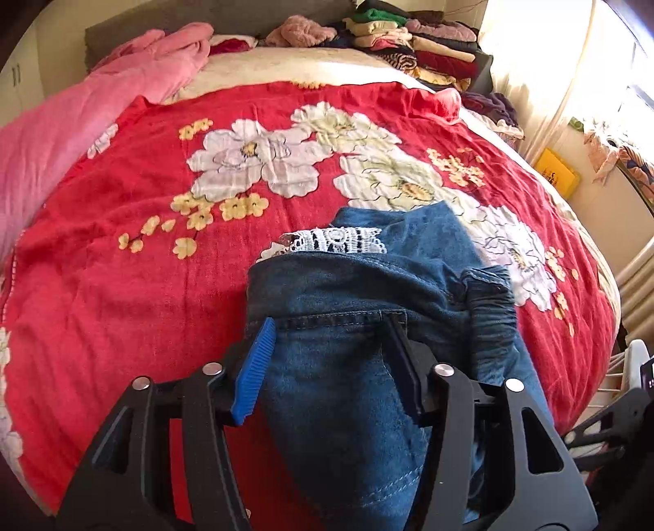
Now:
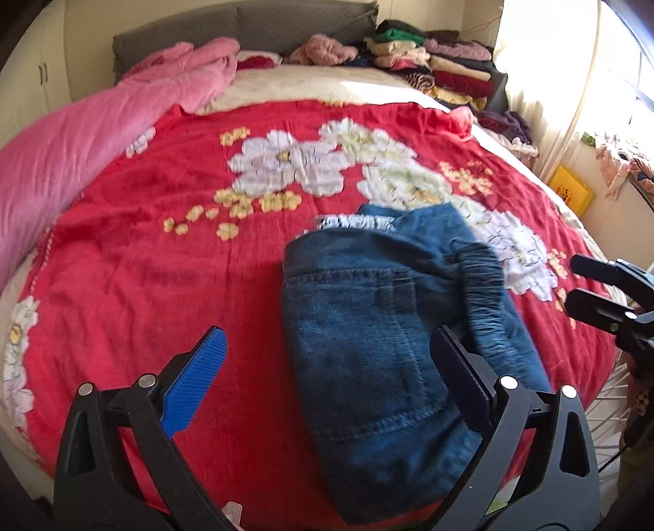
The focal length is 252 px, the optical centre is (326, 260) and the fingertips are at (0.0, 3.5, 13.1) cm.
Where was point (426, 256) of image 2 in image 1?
[427, 297]
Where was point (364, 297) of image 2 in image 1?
[351, 347]
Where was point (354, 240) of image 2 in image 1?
[334, 271]
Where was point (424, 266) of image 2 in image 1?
[425, 309]
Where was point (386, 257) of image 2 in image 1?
[376, 295]
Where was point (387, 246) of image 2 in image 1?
[376, 280]
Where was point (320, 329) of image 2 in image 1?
[301, 387]
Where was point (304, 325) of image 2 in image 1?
[280, 383]
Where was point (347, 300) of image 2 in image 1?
[330, 352]
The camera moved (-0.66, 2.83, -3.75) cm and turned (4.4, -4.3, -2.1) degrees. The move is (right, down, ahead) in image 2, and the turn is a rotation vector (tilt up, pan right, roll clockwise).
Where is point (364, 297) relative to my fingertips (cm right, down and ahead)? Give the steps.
Same point in image 1: (351, 347)
Lens distortion: small
Corrected for the turn = (351, 347) rotated by (-4.4, 4.3, 2.1) degrees = (368, 372)
Shift in y = 372 - 297 = 75 px
Pixels from centre = 372 - 260 = 112 px
Depth = (focal length · move down - pixels from centre · move ahead) / shift = (252 · 2.83 - 112 · (-3.75)) / 75 = (713.16 - (-420)) / 75 = 1133.16 / 75 = 15.1 cm
Right of the camera = (x - centre x) · depth / focal length = (364 - 326) · 15.1 / 252 = 2.3 cm
Down from the camera = (y - centre y) · depth / focal length = (297 - 260) · 15.1 / 252 = 2.2 cm
From the fingertips = (right, down, depth) - fingertips = (2.3, 2.2, 15.1) - (0.0, 3.5, 13.1) = (2.3, -1.3, 2.0) cm
Is that point where the fingertips would close? no
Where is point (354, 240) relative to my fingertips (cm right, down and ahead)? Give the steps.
Same point in image 1: (334, 271)
Lens distortion: small
Corrected for the turn = (334, 271) rotated by (-4.4, 4.3, 2.1) degrees = (352, 291)
Shift in y = 291 - 240 = 51 px
Pixels from centre = 291 - 260 = 31 px
Depth = (focal length · move down - pixels from centre · move ahead) / shift = (252 · 2.83 - 31 · (-3.75)) / 51 = (713.16 - (-116.25)) / 51 = 829.41 / 51 = 16.3 cm
Right of the camera = (x - centre x) · depth / focal length = (354 - 326) · 16.3 / 252 = 1.8 cm
Down from the camera = (y - centre y) · depth / focal length = (240 - 260) · 16.3 / 252 = -1.3 cm
From the fingertips = (right, down, depth) - fingertips = (1.8, -1.3, 16.3) - (0.0, 3.5, 13.1) = (1.8, -4.8, 3.2) cm
Is that point where the fingertips would close? no
